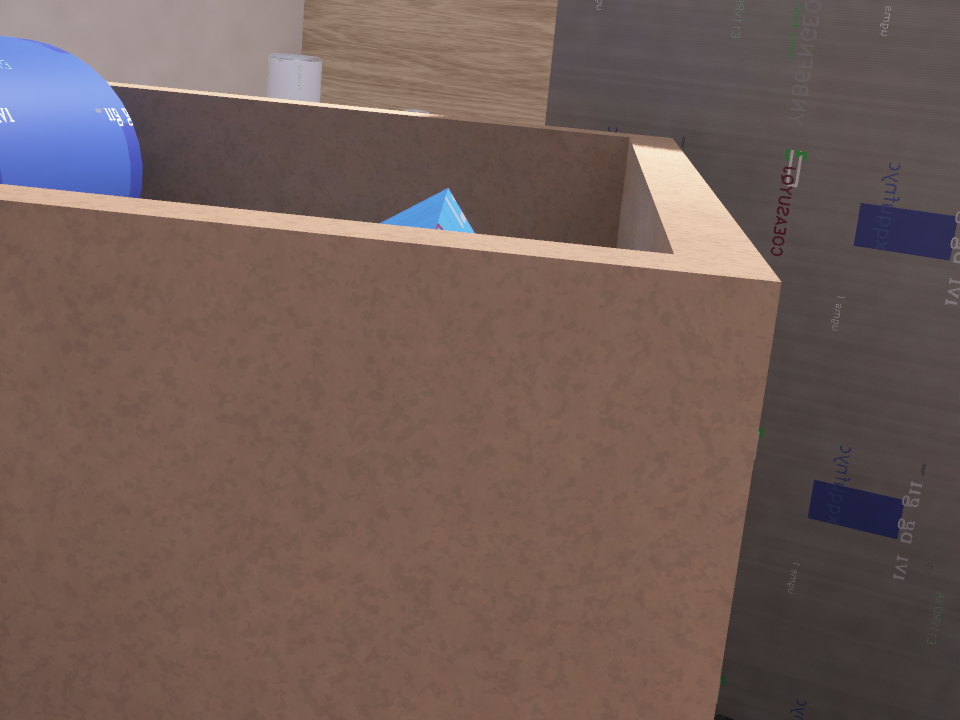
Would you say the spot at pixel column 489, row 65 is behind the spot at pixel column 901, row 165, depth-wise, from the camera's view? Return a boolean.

true

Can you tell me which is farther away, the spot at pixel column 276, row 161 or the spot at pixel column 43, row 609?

the spot at pixel column 276, row 161

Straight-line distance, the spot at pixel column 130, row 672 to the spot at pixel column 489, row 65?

122.2 in

